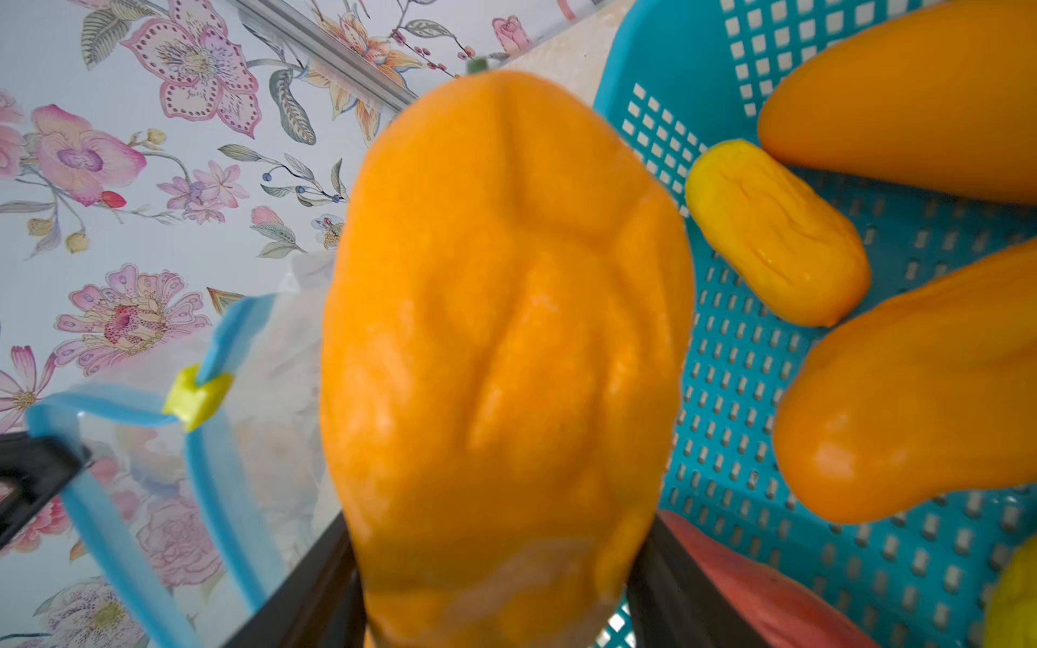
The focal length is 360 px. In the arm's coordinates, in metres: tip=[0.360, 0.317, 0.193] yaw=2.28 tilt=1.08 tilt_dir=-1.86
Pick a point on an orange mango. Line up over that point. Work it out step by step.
Orange mango: pixel (506, 336)
Going straight down, the gripper lands at: (724, 488)
Gap right in the picture: about 0.036 m (measured in the arm's xy plane; from this camera angle, the point appears left of the landing spot)
Gap up in the picture: about 0.031 m
Picture right, in the arm's axes = (cos(yaw), sin(yaw)) = (cos(2.28), sin(2.28)) = (-0.651, 0.759)
Picture up, in the arm's axes = (-sin(yaw), cos(yaw)) = (-0.759, -0.651)
Move = gap right * picture right + gap up * picture up = 0.036 * (-0.651, 0.759) + 0.031 * (-0.759, -0.651) = (-0.047, 0.007) m
Goal = tip + move = (0.360, 0.317) + (-0.047, 0.007) = (0.313, 0.324) m
Distance to move = sqrt((-0.047)^2 + 0.007^2) = 0.048 m
Lined up already (within 0.02 m)? 0.048 >= 0.02, so no
